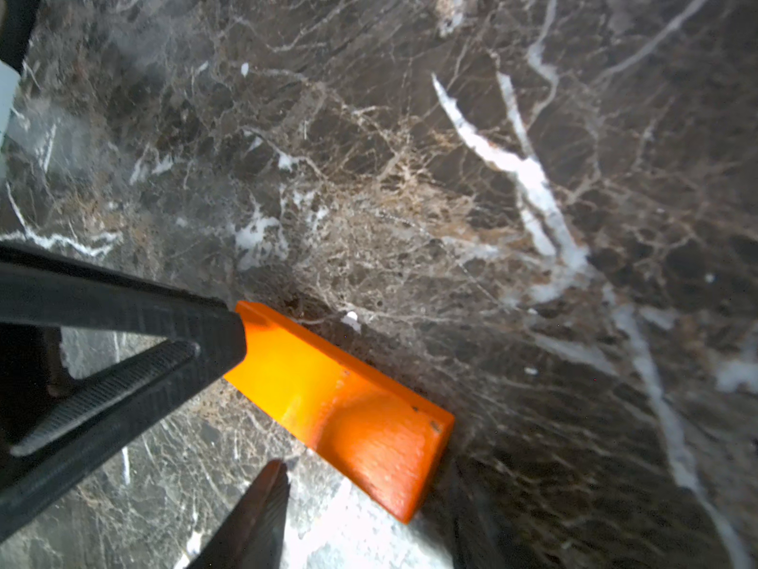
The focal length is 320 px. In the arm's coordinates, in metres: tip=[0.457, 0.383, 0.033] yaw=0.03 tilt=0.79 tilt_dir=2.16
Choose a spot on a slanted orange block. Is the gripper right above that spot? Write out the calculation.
Slanted orange block: at (361, 419)
Spot straight below the gripper: (364, 473)
Offset right in the image ≈ 0.000 m
Offset up in the image ≈ 0.014 m
Image right, in the arm's axes = (cos(yaw), sin(yaw)) = (cos(0.03), sin(0.03)) = (1.000, 0.030)
Image up, in the arm's axes = (-sin(yaw), cos(yaw)) = (-0.030, 1.000)
Move = offset right × image right + offset up × image up = 0.000 × (1.000, 0.030) + 0.014 × (-0.030, 1.000) = (0.000, 0.014) m
Goal = tip + move = (0.457, 0.383) + (0.000, 0.014) = (0.457, 0.397) m
Length of the move = √(0.000² + 0.014²) = 0.014 m
Lined up (within 0.02 m)? 0.014 < 0.02, so yes
